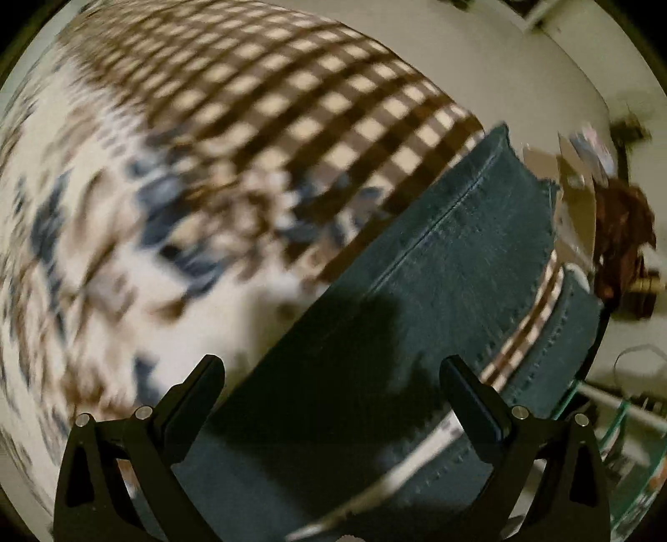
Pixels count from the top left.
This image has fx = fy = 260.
Q1. How far does the camera sit from the spot at pixel 406,87 in cm? A rough figure will do.
A1. 16 cm

Q2. How far does the camera sit from the spot at pixel 538,175 in cm? A rough figure will do.
A2. 18 cm

Q3. How far does the camera sit from the spot at pixel 412,109 in cm? A rough figure will do.
A3. 16 cm

Q4. How far does the camera sit from the spot at pixel 449,114 in cm? A rough figure will do.
A4. 16 cm

